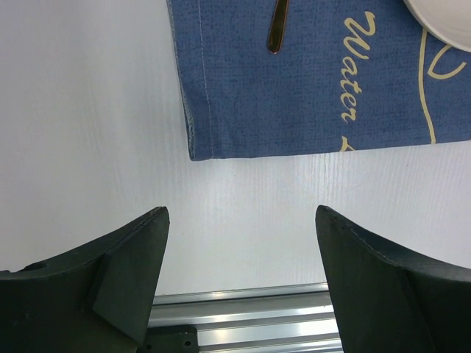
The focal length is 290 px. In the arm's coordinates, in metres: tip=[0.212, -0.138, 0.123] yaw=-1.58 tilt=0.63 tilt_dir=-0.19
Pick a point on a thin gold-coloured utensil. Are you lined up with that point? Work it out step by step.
Thin gold-coloured utensil: at (278, 23)
Going straight down, the gripper lands at: (226, 167)
Offset right in the picture ≈ 0.042 m
Offset up in the picture ≈ 0.115 m
Picture right, in the arm's axes = (cos(yaw), sin(yaw)) = (cos(-1.58), sin(-1.58)) = (-0.009, -1.000)
Picture up, in the arm's axes = (-sin(yaw), cos(yaw)) = (1.000, -0.009)
Move = offset right × picture right + offset up × picture up = 0.042 × (-0.009, -1.000) + 0.115 × (1.000, -0.009) = (0.115, -0.043) m
Target = tip + move = (0.212, -0.138) + (0.115, -0.043) = (0.327, -0.181) m
Length of the move = √(0.115² + (-0.043)²) = 0.123 m
Lined up (within 0.02 m)? 0.123 ≥ 0.02, so no
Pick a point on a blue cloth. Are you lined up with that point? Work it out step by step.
Blue cloth: at (358, 79)
Going straight down, the gripper lands at: (226, 167)
Offset right in the picture ≈ 0.112 m
Offset up in the picture ≈ 0.075 m
Picture right, in the arm's axes = (cos(yaw), sin(yaw)) = (cos(-1.58), sin(-1.58)) = (-0.009, -1.000)
Picture up, in the arm's axes = (-sin(yaw), cos(yaw)) = (1.000, -0.009)
Move = offset right × picture right + offset up × picture up = 0.112 × (-0.009, -1.000) + 0.075 × (1.000, -0.009) = (0.074, -0.113) m
Target = tip + move = (0.212, -0.138) + (0.074, -0.113) = (0.286, -0.251) m
Length of the move = √(0.074² + (-0.113)²) = 0.135 m
Lined up (within 0.02 m)? 0.135 ≥ 0.02, so no
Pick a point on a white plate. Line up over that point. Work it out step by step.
White plate: at (445, 18)
Going straight down, the gripper lands at: (226, 167)
Offset right in the picture ≈ 0.173 m
Offset up in the picture ≈ 0.120 m
Picture right, in the arm's axes = (cos(yaw), sin(yaw)) = (cos(-1.58), sin(-1.58)) = (-0.009, -1.000)
Picture up, in the arm's axes = (-sin(yaw), cos(yaw)) = (1.000, -0.009)
Move = offset right × picture right + offset up × picture up = 0.173 × (-0.009, -1.000) + 0.120 × (1.000, -0.009) = (0.118, -0.174) m
Target = tip + move = (0.212, -0.138) + (0.118, -0.174) = (0.330, -0.312) m
Length of the move = √(0.118² + (-0.174)²) = 0.210 m
Lined up before the move (within 0.02 m)? 0.210 ≥ 0.02, so no
